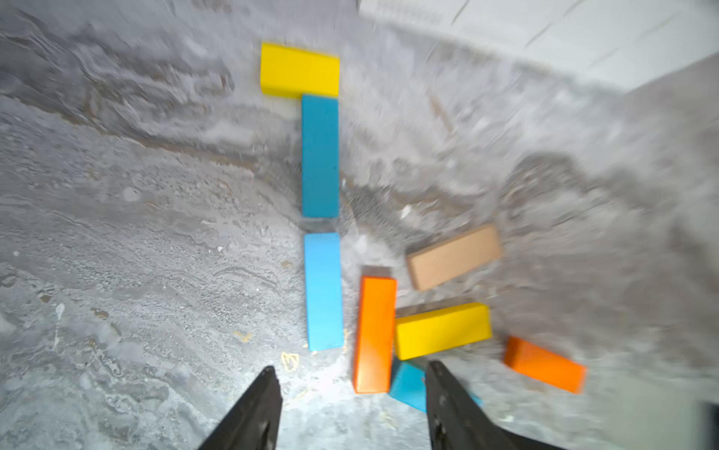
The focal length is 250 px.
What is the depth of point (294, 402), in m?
0.21
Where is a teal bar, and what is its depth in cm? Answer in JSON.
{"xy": [320, 156], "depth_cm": 19.4}
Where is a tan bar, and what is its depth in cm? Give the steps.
Position in the image: (452, 257)
Edges: (448, 240), (462, 274)
Size in the image = √((462 − 448)² + (274 − 240)²) = 37 px
Real size ≈ 3.2 cm
Distance from the camera = focal length × real size ÷ size in the image = 250 × 3.2 ÷ 37 = 21.6 cm
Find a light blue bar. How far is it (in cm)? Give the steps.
Position in the image: (324, 290)
Edges: (305, 292), (342, 291)
Size in the image = √((342 − 305)² + (292 − 291)²) = 37 px
Real size ≈ 2.8 cm
Distance from the camera = focal length × real size ÷ size in the image = 250 × 2.8 ÷ 37 = 18.9 cm
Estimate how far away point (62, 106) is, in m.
0.17
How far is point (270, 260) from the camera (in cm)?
20.1
